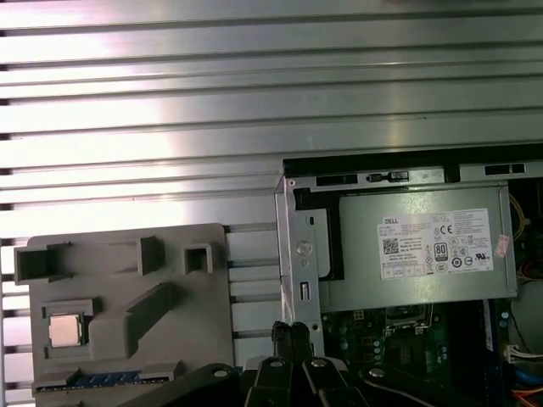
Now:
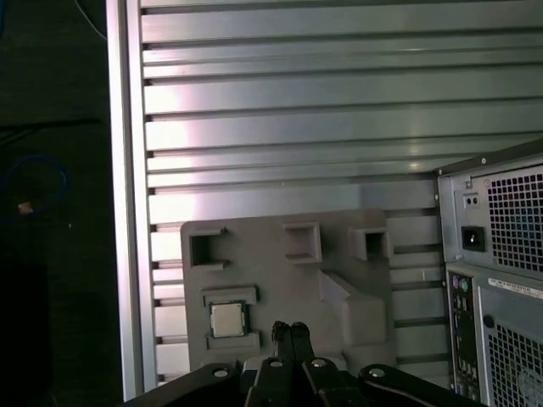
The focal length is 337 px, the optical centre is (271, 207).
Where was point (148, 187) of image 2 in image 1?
[0, 203]
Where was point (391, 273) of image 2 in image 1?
[231, 286]
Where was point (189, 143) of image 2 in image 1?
[40, 161]
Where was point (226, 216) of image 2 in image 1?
[74, 231]
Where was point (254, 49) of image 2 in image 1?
[103, 71]
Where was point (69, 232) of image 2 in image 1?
hidden
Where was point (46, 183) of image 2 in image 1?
hidden
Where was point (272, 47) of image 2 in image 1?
[121, 69]
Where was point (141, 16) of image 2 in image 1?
out of view
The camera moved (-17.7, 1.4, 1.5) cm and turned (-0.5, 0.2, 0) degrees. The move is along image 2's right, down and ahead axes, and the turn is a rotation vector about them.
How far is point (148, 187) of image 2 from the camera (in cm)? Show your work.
Same point in image 1: (0, 203)
Lens distortion: small
Without the rotation = (0, 203) rotated by (0.5, -0.2, 0) degrees = (-2, 200)
Shift in x = -2 - 148 = -150 px
Pixels from centre = -2 - 271 = -273 px
Depth = (focal length × move right - pixels from centre × move ahead) / shift = (337 × (-17.7) - (-273) × 1.5) / (-150) = (-5964.9 - (-409.5)) / (-150) = -5555.4 / (-150) = 37.0 cm
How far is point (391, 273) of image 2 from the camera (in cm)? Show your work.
Same point in image 1: (231, 286)
Lens distortion: small
Without the rotation = (231, 286) rotated by (0.5, -0.2, 0) degrees = (230, 283)
Shift in x = 230 - 391 = -161 px
Pixels from centre = 230 - 271 = -41 px
Depth = (focal length × move right - pixels from centre × move ahead) / shift = (337 × (-17.7) - (-41) × 1.5) / (-161) = (-5964.9 - (-61.5)) / (-161) = -5903.4 / (-161) = 36.7 cm
